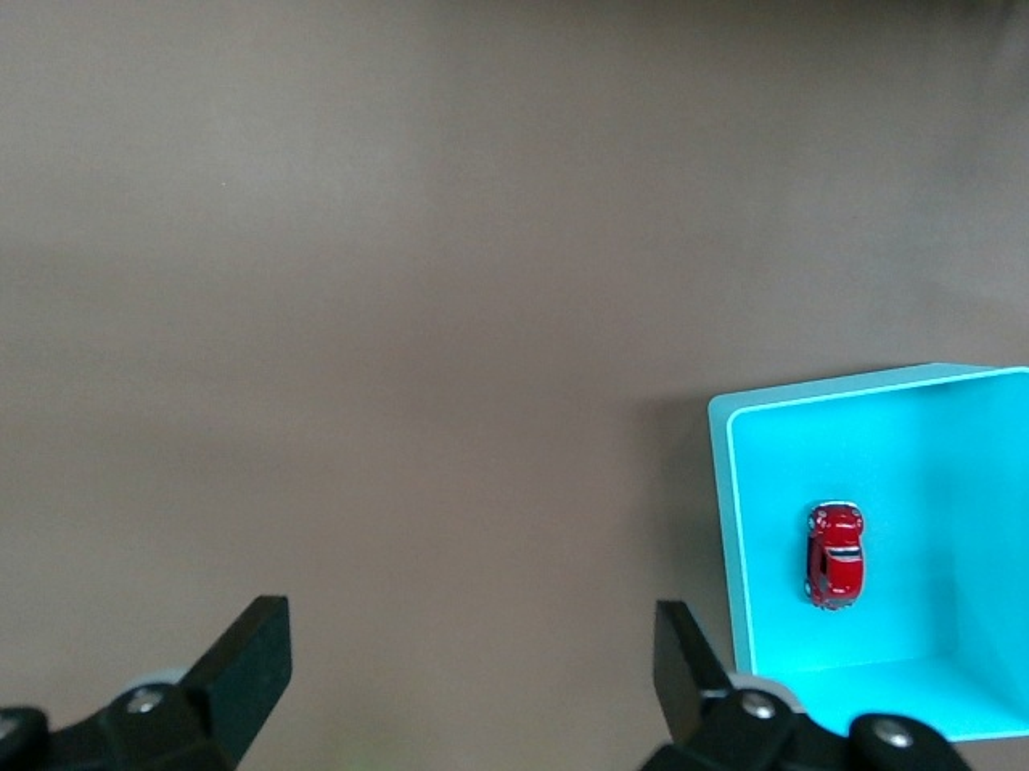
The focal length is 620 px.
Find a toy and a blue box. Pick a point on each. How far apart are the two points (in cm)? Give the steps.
Toy: pixel (833, 582), depth ≈ 57.3 cm
Blue box: pixel (923, 445), depth ≈ 58.5 cm
Difference across the image ≈ 15.6 cm
Depth difference = 58.5 − 57.3 = 1.2 cm
Distance = √(difference across the image² + depth difference²) = √(15.6² + 1.2²) = 15.6 cm
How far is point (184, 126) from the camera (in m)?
0.565
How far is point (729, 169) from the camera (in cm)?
55.0
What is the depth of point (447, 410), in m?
0.602
